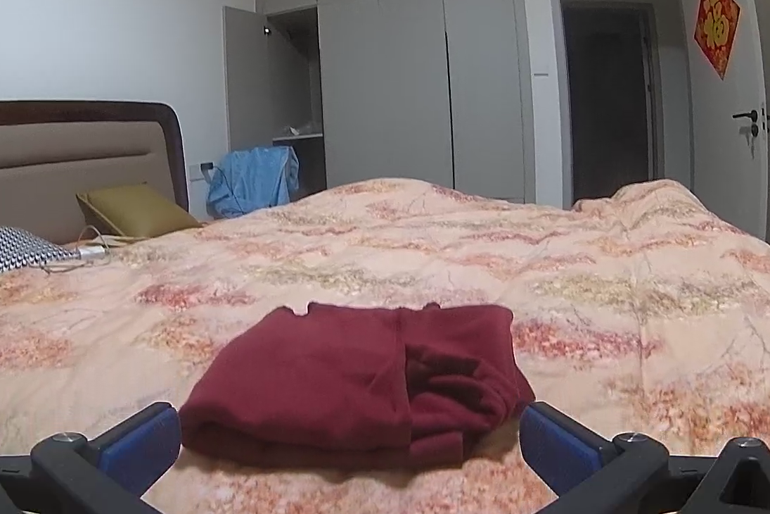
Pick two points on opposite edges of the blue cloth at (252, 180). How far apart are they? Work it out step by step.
True size ≈ 53.2 cm
Opposite edges: (209, 188), (298, 173)
Size in pixels = √((298 - 209)² + (188 - 173)²) = 90 px
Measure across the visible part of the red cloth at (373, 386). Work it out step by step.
True size ≈ 25.4 cm
Opposite edges: (196, 385), (530, 387)
Size in pixels = √((530 - 196)² + (387 - 385)²) = 334 px
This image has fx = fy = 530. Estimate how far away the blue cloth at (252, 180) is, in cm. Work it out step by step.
Distance from the camera = focal length × true size / size in pixels = 530 × 53.2 / 90 = 313.3 cm
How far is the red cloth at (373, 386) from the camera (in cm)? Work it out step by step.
Distance from the camera = focal length × true size / size in pixels = 530 × 25.4 / 334 = 40.3 cm
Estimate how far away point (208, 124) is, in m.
2.957
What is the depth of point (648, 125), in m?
3.836
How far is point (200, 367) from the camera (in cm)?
52.8
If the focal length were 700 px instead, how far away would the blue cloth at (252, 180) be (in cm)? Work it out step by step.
Distance from the camera = focal length × true size / size in pixels = 700 × 53.2 / 90 = 413.8 cm
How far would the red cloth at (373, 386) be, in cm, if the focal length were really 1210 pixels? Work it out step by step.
Distance from the camera = focal length × true size / size in pixels = 1210 × 25.4 / 334 = 92.0 cm
